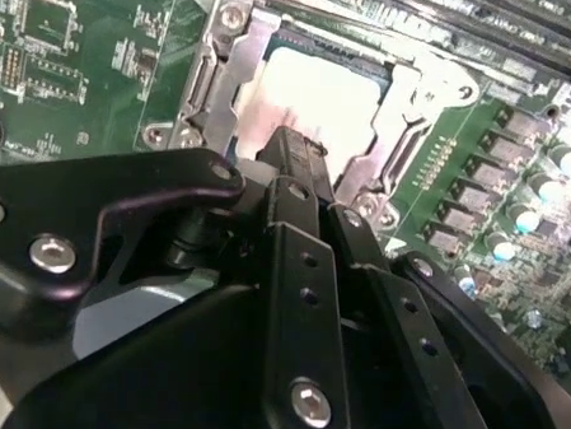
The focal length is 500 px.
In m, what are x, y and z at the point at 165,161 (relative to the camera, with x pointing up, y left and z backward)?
(0.011, 0.025, -0.103)

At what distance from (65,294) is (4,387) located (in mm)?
13

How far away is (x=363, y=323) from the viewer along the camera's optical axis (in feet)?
0.321

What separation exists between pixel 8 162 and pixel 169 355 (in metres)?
0.155

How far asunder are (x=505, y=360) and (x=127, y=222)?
0.076 meters

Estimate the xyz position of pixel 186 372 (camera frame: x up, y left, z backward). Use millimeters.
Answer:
(-21, 14, -69)

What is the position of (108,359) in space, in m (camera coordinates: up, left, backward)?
(-0.019, 0.023, -0.065)

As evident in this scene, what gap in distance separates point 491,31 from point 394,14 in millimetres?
32

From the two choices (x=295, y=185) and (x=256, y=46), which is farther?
(x=256, y=46)

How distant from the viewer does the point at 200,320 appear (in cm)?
7.8

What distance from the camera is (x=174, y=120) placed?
0.590ft

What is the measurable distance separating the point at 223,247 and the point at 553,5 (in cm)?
13.0

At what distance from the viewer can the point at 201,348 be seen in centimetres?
7.3

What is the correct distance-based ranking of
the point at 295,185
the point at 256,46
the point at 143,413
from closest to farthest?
the point at 143,413 < the point at 295,185 < the point at 256,46

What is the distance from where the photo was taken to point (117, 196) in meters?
0.086

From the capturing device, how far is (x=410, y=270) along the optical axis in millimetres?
119

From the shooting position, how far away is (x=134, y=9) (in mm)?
159

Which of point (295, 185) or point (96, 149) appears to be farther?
point (96, 149)

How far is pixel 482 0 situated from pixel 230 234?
0.111 meters

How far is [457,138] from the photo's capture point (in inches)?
7.24

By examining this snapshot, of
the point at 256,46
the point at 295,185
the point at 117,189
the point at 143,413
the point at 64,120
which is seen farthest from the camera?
the point at 64,120

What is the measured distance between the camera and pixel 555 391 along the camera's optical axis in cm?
9.8

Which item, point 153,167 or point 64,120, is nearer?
point 153,167
